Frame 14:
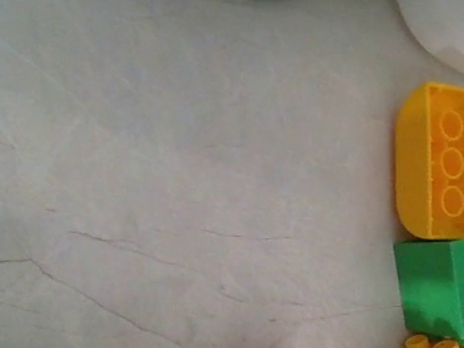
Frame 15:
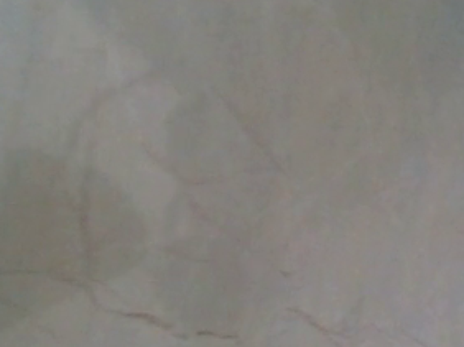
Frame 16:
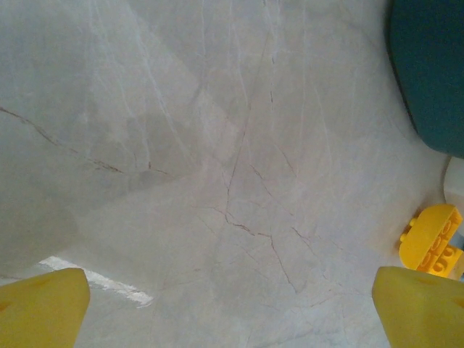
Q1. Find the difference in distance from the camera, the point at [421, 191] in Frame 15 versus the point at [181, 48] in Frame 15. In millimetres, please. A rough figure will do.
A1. ~44 mm

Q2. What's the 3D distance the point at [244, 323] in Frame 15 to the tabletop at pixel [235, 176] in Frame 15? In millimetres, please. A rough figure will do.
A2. ~32 mm

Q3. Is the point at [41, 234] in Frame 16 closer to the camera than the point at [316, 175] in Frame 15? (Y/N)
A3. Y

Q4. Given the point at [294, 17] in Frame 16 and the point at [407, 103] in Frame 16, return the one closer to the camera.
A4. The point at [294, 17] in Frame 16

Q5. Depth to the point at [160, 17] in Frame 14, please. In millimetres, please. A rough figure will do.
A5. ~195 mm

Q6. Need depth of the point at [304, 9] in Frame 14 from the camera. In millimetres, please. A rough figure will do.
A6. ~223 mm

